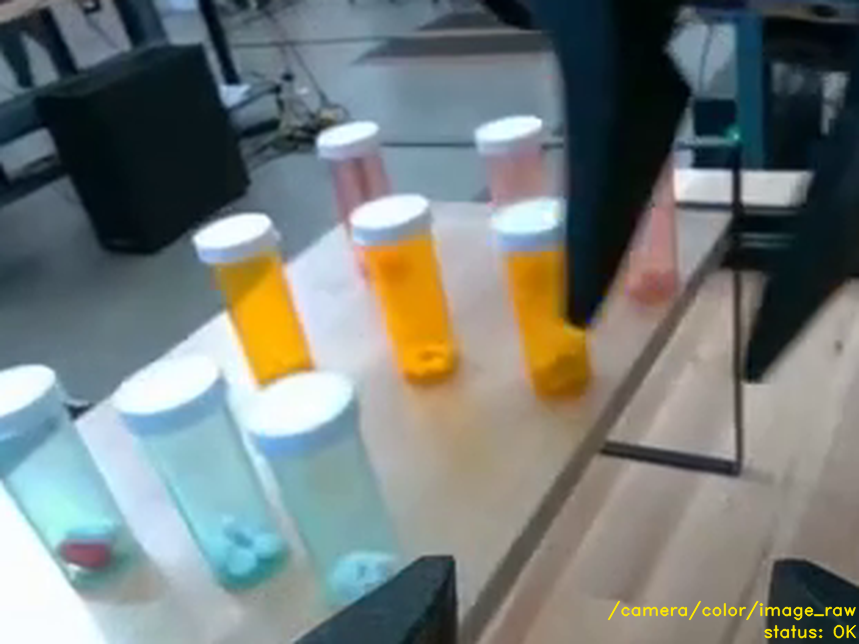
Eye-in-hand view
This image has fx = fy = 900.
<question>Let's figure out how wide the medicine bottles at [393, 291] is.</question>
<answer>2.4cm</answer>
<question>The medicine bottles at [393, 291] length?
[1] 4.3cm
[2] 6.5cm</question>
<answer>2</answer>
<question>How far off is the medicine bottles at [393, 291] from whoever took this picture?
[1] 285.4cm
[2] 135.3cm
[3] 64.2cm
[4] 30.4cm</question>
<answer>4</answer>
